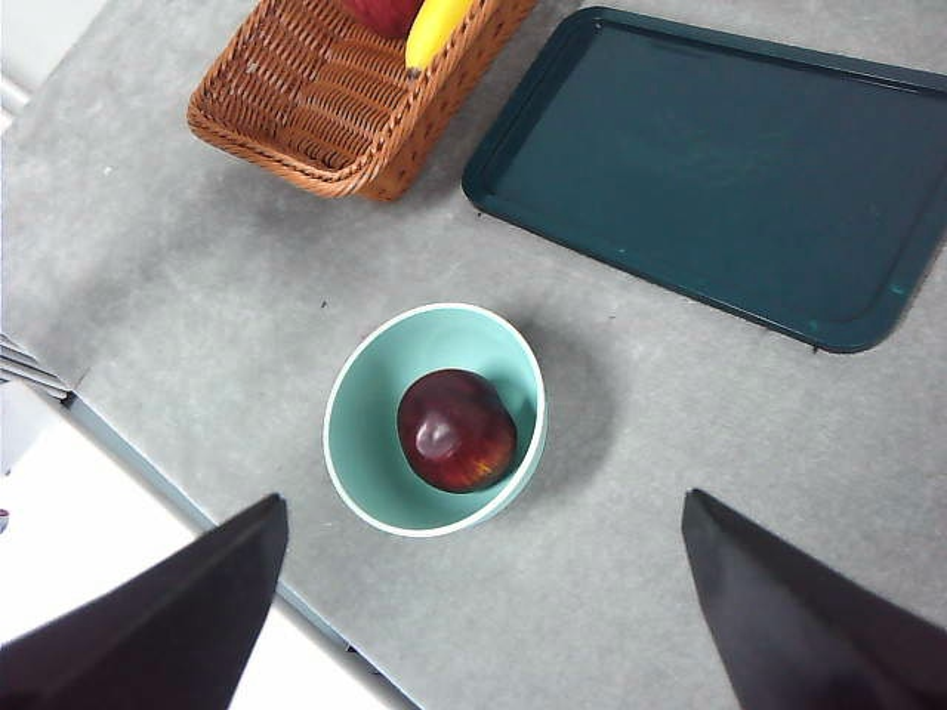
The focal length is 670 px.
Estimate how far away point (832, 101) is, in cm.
37.2
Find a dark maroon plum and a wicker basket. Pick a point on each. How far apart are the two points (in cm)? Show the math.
Dark maroon plum: pixel (456, 429), depth ≈ 32.4 cm
Wicker basket: pixel (333, 104), depth ≈ 51.0 cm
Difference across the image ≈ 24.9 cm
Depth difference = 51.0 − 32.4 = 18.6 cm
Straight-line distance = √(difference across the image² + depth difference²) = √(24.9² + 18.6²) = 31.1 cm
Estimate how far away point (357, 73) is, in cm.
51.2
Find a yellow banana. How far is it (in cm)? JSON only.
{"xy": [437, 30], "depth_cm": 43.4}
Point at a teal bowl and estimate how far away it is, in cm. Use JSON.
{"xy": [357, 445], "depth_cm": 35.6}
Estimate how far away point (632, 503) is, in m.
0.335
